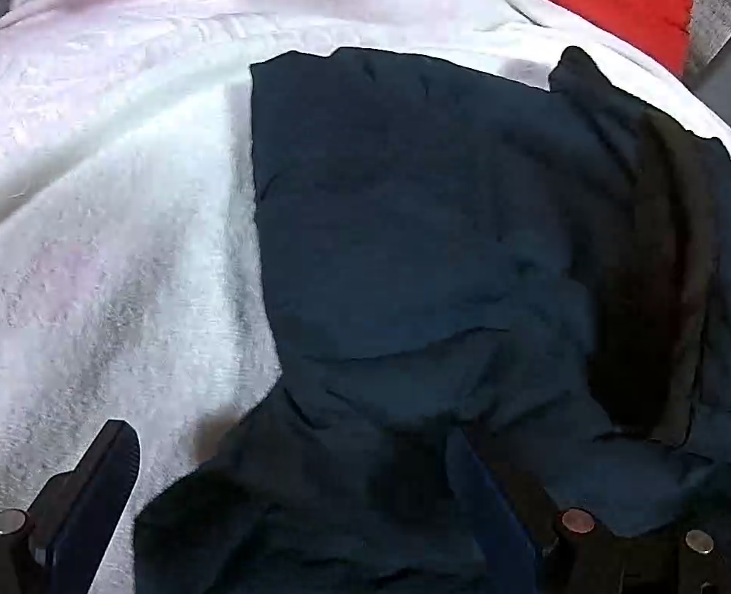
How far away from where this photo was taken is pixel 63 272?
144mm

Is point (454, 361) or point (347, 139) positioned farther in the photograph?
point (347, 139)

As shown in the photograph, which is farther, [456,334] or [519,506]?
[456,334]

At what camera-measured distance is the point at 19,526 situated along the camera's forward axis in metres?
0.06

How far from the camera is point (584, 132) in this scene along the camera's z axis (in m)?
0.24

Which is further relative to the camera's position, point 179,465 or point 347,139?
point 347,139

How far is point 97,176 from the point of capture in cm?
16.8

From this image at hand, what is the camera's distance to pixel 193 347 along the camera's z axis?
14.8cm

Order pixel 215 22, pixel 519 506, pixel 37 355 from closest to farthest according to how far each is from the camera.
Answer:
1. pixel 519 506
2. pixel 37 355
3. pixel 215 22

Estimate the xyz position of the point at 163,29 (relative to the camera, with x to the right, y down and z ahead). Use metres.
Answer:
(-0.120, -0.170, 0.238)

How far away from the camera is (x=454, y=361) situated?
5.47 inches

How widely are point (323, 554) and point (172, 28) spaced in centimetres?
29.1

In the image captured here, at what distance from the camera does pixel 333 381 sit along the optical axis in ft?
0.43

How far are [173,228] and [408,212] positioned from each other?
0.09 metres

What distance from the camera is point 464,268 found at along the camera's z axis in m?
0.14

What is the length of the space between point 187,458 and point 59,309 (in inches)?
2.72

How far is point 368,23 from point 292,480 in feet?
1.04

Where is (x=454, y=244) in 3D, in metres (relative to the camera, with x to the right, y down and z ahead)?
(0.028, -0.016, 0.143)

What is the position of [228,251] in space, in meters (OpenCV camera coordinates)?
(-0.051, -0.017, 0.169)

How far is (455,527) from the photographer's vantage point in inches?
5.00

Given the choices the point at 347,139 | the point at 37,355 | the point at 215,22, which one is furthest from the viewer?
the point at 215,22

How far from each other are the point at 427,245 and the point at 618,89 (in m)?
0.21

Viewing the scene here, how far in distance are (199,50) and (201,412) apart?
0.20 m
